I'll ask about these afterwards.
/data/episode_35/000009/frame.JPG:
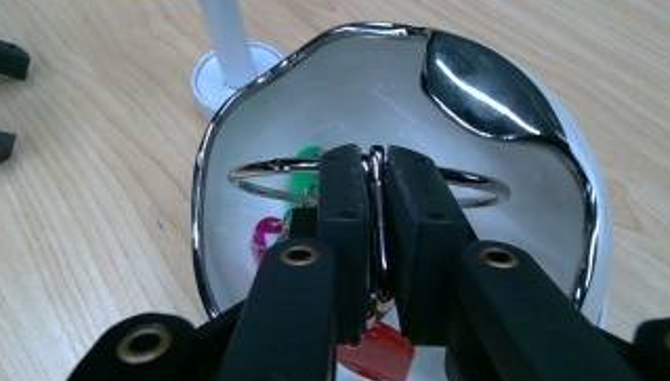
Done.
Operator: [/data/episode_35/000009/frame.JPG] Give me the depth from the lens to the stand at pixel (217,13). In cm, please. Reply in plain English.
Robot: Roughly 22 cm from the viewpoint.
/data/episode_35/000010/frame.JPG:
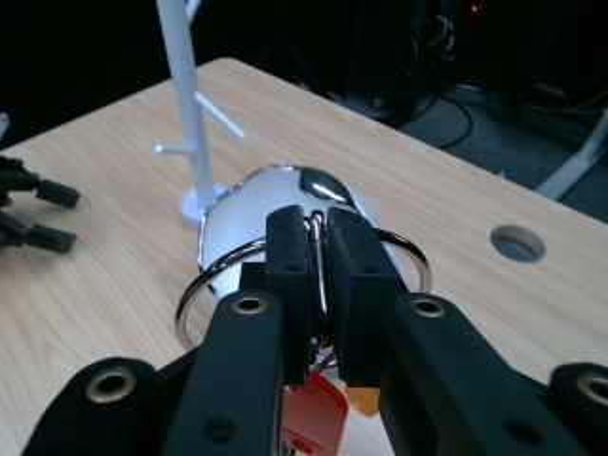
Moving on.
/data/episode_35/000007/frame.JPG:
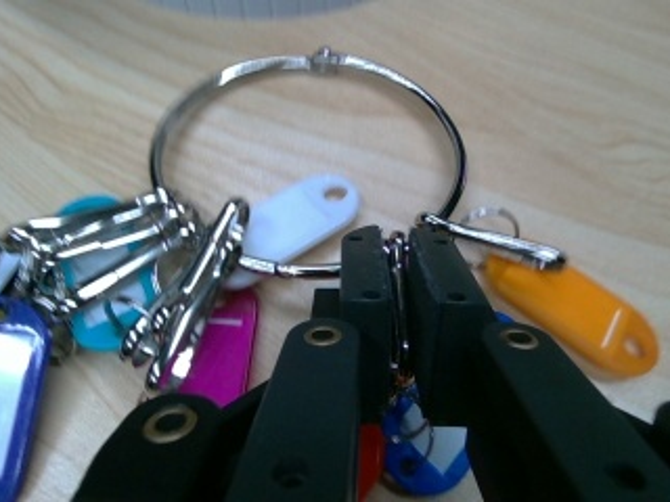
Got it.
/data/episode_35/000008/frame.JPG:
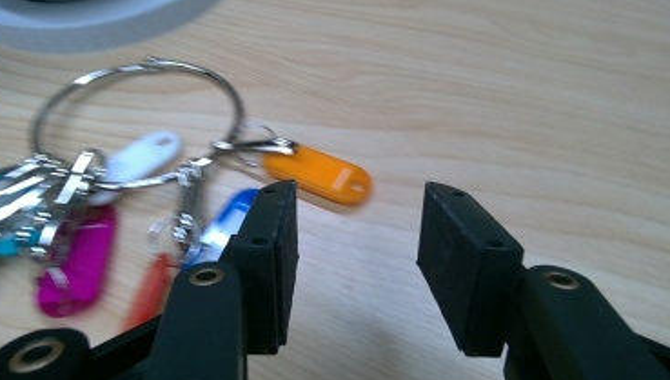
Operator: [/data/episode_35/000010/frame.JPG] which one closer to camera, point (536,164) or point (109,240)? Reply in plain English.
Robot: It looks like point (109,240) is nearer.
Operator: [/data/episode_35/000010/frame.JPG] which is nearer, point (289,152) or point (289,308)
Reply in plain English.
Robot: That's point (289,308).
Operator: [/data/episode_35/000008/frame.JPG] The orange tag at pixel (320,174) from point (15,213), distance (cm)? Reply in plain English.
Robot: Just about 11 cm.
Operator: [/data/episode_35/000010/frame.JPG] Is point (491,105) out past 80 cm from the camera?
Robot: Yes.
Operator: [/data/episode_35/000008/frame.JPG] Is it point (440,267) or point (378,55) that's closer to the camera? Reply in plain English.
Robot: Point (440,267) is closer to the camera.
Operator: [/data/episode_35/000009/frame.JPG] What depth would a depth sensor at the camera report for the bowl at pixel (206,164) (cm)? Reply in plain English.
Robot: Roughly 16 cm from the viewpoint.
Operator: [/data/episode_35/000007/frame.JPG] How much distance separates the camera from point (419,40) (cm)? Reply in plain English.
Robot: 17 cm or so.
